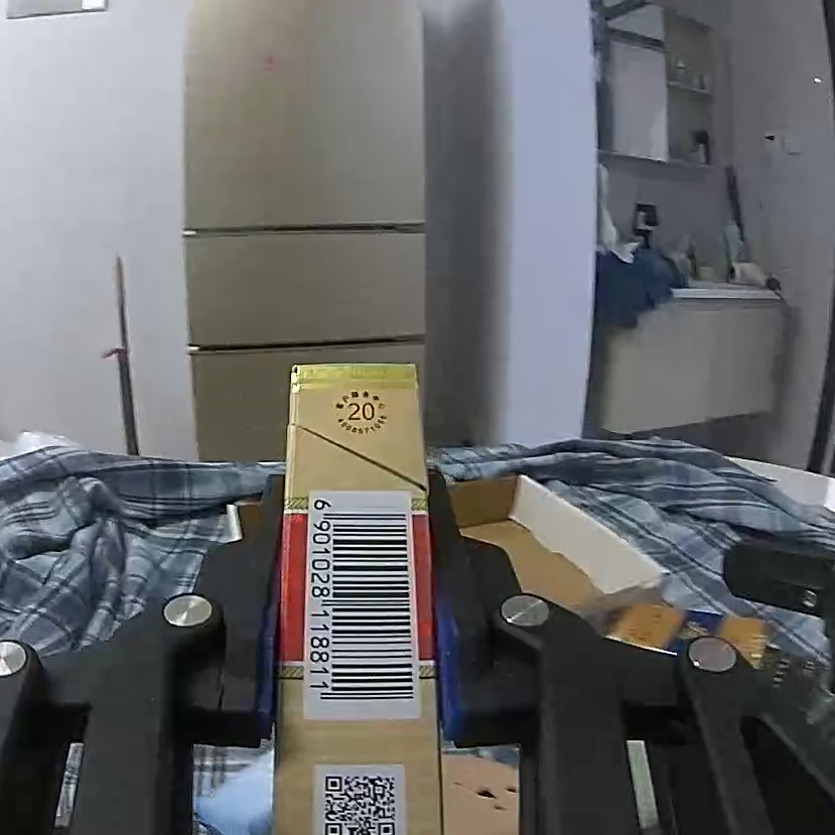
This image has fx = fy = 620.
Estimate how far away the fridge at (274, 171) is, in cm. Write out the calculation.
Actual size ≈ 51.3 cm
Opposite edges: (184, 171), (423, 171)
Size in the image = 423 − 184 = 239 px
Distance from the camera = focal length × actual size / size in the image = 620 × 51.3 / 239 = 133.1 cm
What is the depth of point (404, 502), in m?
0.104
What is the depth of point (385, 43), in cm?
125.9
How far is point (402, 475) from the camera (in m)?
0.108
